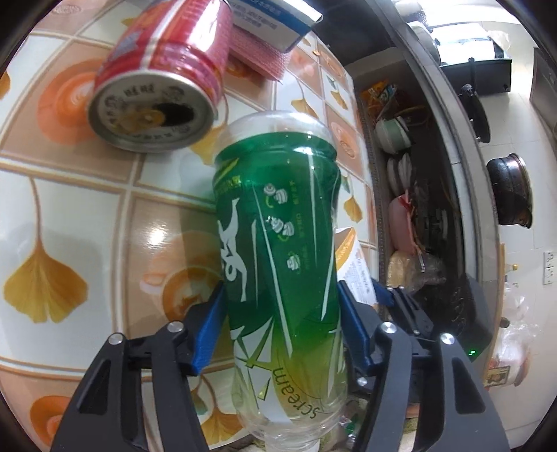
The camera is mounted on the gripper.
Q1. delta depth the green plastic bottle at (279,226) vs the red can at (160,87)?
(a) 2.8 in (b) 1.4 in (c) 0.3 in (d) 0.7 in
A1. (b)

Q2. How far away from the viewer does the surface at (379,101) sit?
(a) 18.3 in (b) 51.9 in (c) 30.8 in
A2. (c)

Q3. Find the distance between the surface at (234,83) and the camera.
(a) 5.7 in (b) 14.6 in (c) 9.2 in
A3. (a)

